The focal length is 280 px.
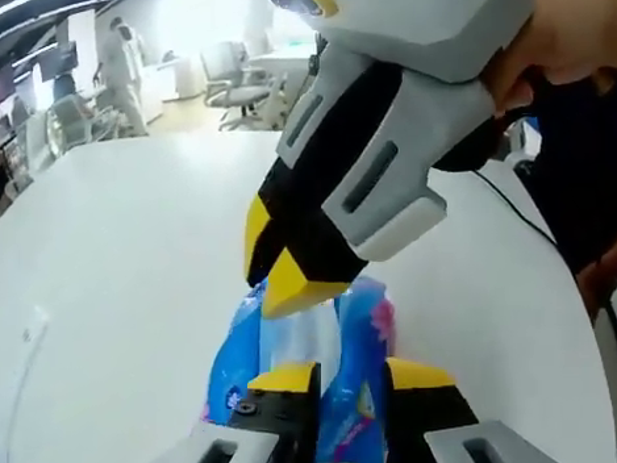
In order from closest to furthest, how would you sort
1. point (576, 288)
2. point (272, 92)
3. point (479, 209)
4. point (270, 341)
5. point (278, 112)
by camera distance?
point (270, 341) → point (576, 288) → point (479, 209) → point (272, 92) → point (278, 112)

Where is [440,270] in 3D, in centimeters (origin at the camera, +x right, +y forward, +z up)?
(11.8, 23.0, -3.5)

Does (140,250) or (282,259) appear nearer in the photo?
(282,259)

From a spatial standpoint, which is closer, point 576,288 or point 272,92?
point 576,288

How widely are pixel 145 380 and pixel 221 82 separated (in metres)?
2.357

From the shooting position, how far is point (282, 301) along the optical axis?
114 mm

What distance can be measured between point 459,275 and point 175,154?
47.1 cm

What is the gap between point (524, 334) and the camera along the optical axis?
16.7cm

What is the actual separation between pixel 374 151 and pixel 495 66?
4.7 centimetres

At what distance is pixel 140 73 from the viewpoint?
222.7 cm

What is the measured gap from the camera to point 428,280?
0.726 ft

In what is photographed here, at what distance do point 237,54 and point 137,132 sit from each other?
1494 millimetres

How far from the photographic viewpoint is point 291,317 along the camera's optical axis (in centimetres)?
14.3

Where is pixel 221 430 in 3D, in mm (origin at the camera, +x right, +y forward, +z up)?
(-25, 55, -50)

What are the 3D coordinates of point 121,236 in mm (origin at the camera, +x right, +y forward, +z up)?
(-234, 288, -4)

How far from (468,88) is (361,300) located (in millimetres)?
120

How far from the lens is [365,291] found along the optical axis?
0.155m

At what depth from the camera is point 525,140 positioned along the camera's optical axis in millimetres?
1144

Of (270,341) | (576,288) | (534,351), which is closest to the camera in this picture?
(270,341)

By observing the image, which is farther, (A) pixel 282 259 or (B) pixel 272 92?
(B) pixel 272 92

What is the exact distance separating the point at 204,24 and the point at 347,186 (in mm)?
4873

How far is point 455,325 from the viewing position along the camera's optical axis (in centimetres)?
18.6

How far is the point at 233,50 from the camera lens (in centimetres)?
223.7
